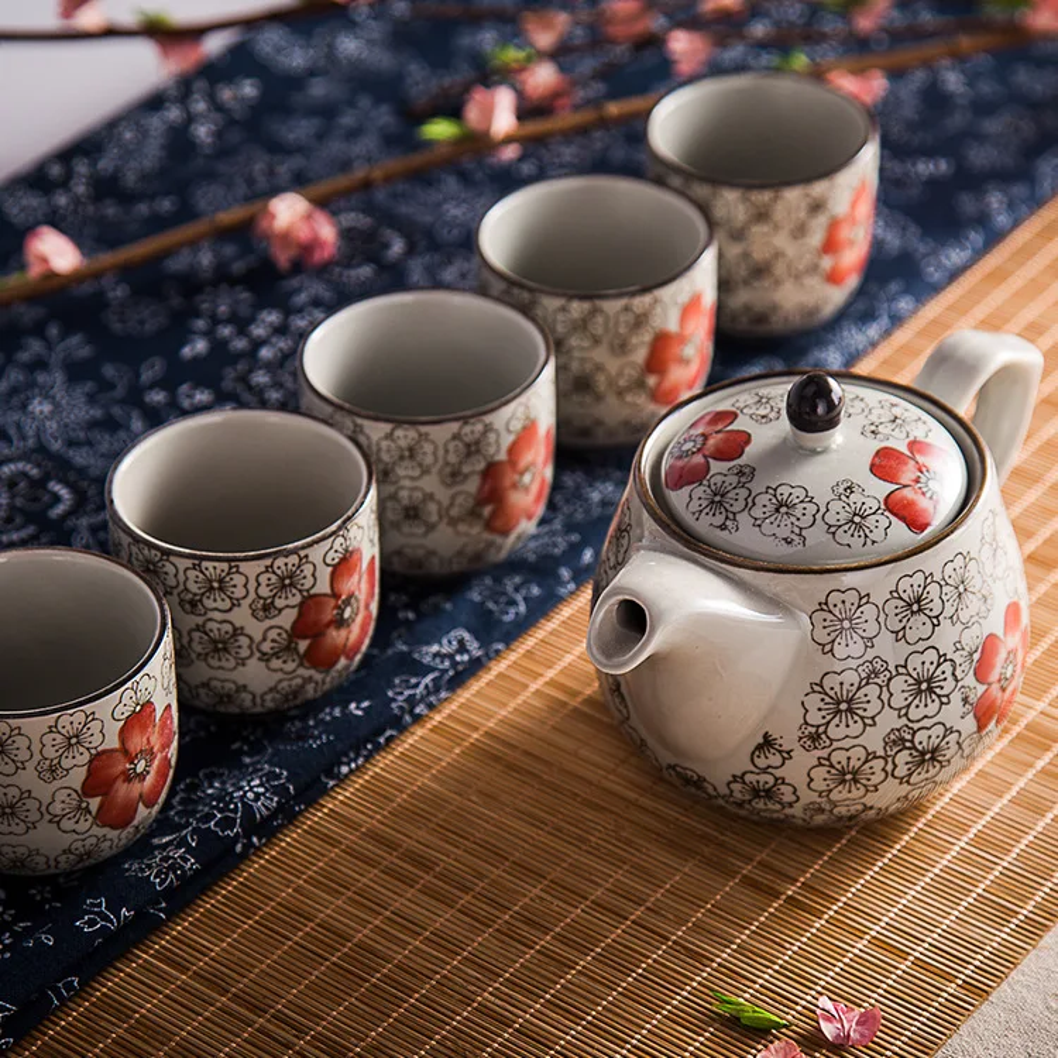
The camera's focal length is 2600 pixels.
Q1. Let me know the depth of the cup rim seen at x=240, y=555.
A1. Around 0.73 m

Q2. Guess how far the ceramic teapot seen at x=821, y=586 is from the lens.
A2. Around 0.67 m

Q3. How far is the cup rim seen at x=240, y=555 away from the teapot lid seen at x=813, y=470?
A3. Around 0.16 m

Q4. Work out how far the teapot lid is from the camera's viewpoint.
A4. Around 0.69 m

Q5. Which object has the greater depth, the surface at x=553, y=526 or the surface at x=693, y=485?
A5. The surface at x=553, y=526

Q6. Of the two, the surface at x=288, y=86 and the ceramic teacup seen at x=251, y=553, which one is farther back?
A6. The surface at x=288, y=86

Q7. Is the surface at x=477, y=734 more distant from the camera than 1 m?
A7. No

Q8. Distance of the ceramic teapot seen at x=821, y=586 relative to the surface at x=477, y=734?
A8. Around 0.15 m

